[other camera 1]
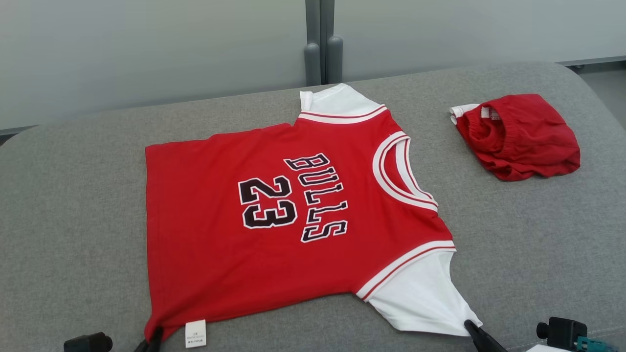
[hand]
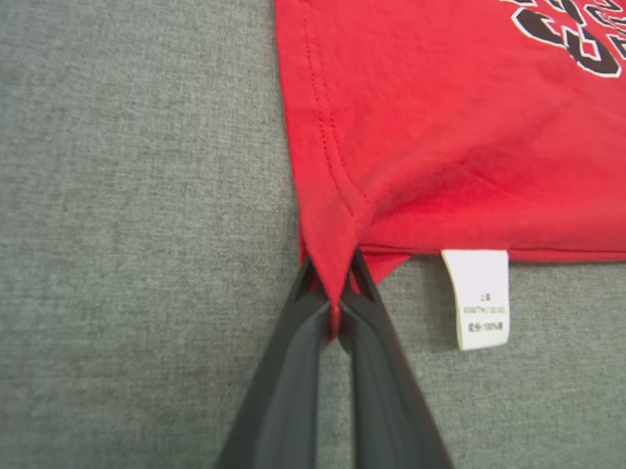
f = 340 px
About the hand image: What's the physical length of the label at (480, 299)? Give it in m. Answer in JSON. {"result_m": 0.032}
